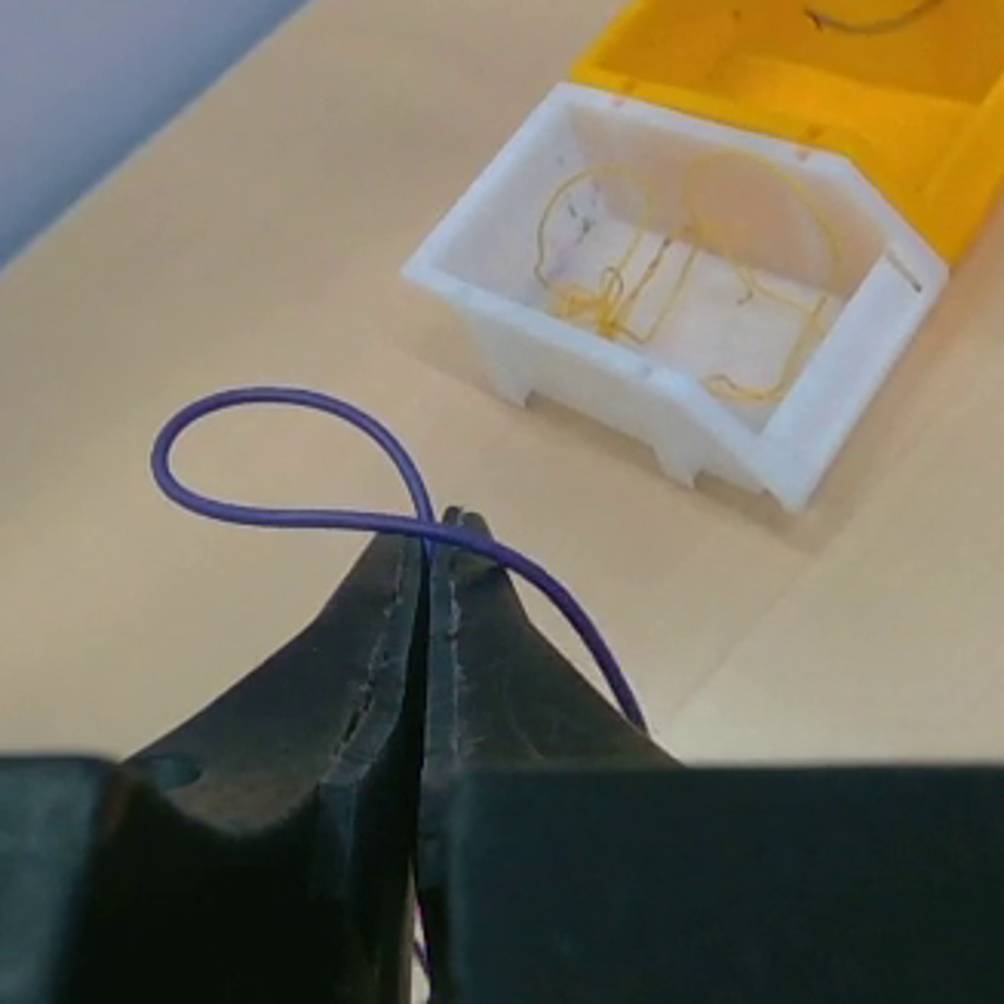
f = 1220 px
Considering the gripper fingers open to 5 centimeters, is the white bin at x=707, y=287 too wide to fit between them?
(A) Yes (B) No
A
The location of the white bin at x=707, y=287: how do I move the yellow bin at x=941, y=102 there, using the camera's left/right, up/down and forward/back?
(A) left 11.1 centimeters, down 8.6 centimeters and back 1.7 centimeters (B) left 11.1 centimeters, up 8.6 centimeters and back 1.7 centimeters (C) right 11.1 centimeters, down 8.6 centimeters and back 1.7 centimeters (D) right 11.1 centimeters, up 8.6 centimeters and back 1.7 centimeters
A
